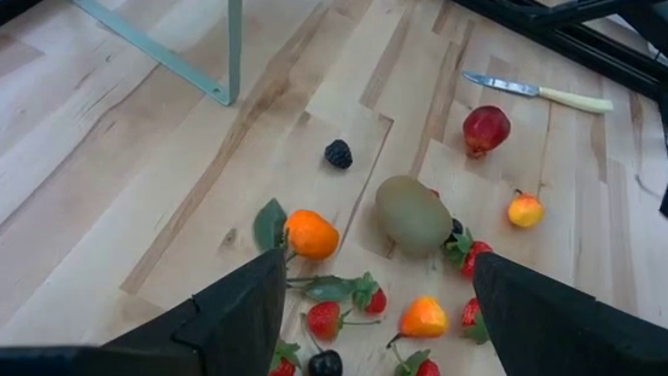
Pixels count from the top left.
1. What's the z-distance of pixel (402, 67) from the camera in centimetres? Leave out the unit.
46.6
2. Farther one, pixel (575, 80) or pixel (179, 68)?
pixel (575, 80)
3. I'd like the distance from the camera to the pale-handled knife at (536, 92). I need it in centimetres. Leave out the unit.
49.8
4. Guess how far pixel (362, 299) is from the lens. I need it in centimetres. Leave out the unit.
29.4
